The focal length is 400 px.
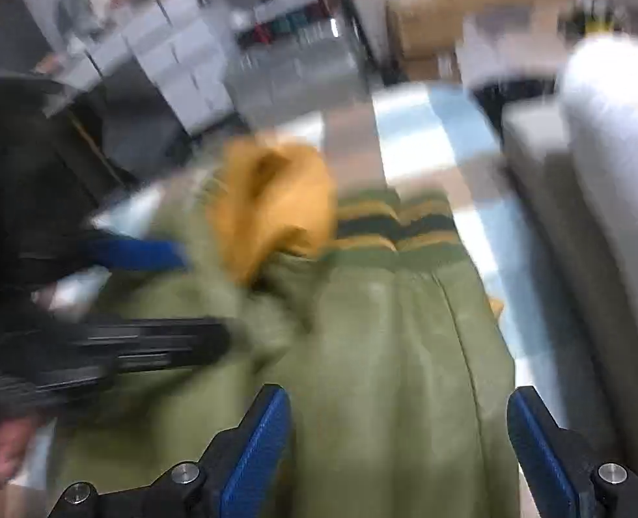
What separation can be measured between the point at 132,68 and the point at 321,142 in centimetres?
167.9

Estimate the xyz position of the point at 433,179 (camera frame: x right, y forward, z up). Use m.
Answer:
(0.089, 0.306, 0.064)

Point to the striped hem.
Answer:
(396,231)

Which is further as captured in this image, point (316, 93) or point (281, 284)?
point (316, 93)

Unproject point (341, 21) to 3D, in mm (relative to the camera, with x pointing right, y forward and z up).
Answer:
(40, 1217, 822)

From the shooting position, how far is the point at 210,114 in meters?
1.643

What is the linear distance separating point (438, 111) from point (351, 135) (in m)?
0.091

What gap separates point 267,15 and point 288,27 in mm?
84

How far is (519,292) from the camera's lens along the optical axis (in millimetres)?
214

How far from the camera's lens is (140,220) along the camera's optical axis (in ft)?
1.652

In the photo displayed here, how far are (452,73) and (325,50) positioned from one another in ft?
1.383

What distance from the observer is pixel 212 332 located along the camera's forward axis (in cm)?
16.1

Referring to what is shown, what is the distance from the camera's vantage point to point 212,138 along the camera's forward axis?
67.80 inches

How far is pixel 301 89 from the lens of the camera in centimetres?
130.9

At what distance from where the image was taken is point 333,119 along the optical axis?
0.442m

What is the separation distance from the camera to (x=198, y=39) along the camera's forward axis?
1400mm

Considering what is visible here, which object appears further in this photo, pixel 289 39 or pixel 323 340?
pixel 289 39

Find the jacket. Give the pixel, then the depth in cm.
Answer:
(409, 328), 15.8 cm

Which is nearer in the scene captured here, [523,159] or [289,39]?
[523,159]
